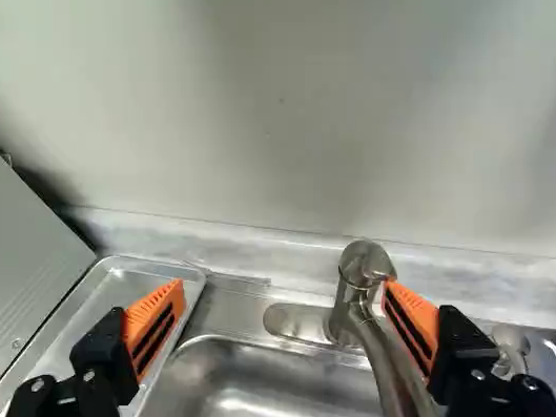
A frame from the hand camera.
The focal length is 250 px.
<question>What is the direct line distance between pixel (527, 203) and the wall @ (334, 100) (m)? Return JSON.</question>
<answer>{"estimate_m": 0.259}</answer>
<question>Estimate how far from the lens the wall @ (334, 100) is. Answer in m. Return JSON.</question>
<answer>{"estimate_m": 0.262}</answer>
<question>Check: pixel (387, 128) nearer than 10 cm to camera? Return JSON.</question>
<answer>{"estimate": false}</answer>
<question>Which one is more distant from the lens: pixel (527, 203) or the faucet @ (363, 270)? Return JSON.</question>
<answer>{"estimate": "pixel (527, 203)"}</answer>
